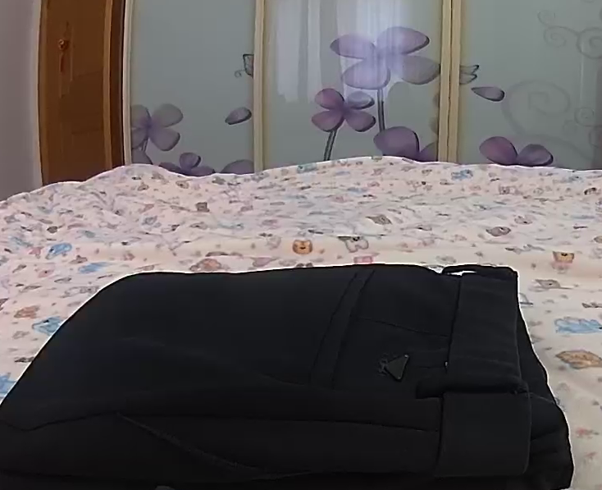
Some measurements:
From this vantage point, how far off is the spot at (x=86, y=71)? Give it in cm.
297.9 cm.

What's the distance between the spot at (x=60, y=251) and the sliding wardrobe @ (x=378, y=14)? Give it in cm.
186.5 cm.

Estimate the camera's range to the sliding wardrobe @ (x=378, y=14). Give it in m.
2.097 m.

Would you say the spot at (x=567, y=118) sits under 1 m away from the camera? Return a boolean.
False

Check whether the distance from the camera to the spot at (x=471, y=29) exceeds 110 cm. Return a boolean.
True

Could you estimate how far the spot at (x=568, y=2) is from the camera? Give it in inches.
74.2 in.

